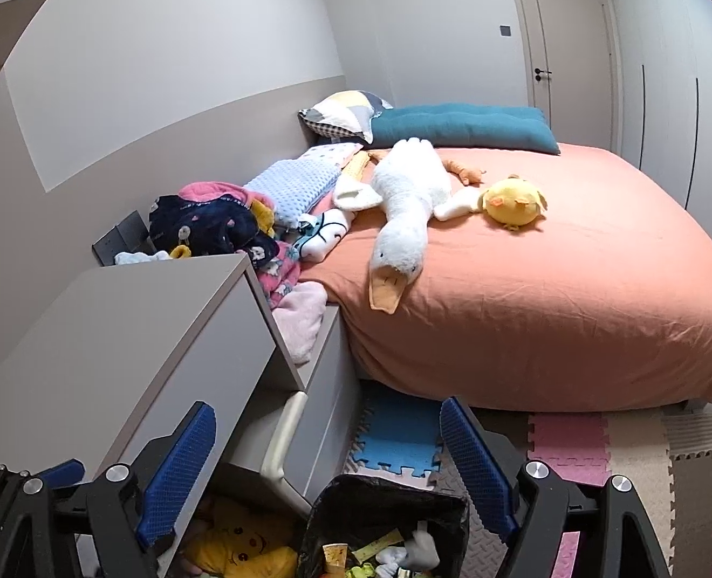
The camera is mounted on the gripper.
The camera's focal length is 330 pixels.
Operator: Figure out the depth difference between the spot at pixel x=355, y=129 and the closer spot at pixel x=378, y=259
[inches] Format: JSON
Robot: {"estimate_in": 36.0}
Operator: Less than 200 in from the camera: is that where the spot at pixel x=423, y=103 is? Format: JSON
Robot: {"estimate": true}
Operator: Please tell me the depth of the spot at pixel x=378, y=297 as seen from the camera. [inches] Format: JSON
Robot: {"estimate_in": 29.5}
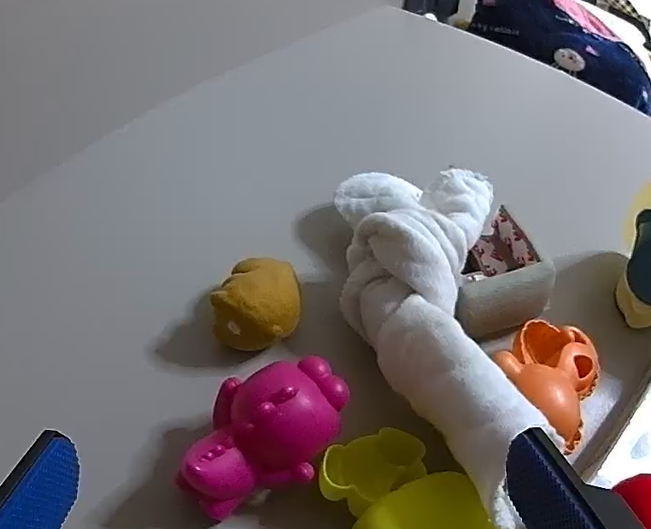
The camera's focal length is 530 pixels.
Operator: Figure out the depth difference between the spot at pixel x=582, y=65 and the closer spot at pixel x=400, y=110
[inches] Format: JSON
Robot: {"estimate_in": 9.4}
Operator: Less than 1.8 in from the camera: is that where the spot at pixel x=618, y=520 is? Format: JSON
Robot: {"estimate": false}
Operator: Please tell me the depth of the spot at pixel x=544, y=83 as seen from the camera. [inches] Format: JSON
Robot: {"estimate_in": 19.0}
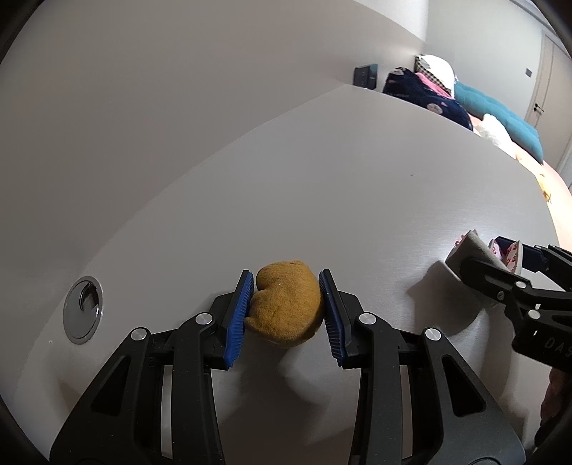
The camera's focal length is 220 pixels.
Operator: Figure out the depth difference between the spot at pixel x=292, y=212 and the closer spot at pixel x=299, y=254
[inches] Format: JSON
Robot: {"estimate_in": 1.0}
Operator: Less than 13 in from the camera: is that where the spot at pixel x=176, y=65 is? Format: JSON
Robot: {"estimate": true}
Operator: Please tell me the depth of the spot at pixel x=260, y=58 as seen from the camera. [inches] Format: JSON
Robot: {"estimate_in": 8.1}
